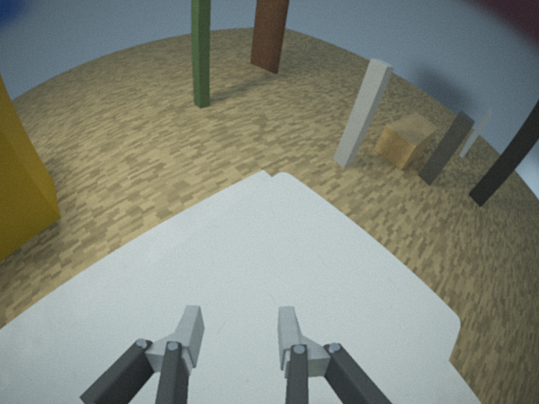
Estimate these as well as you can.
| alignment offset from the tool axis to the spot at (379, 368) | right by 136 millimeters, down by 122 millimeters |
| the spot at (200, 294) left or right of hand | left |
| the spot at (379, 368) along-axis offset from fingertips | 36 millimeters |
| left/right shift for the spot at (399, 263) | right by 192 millimeters |
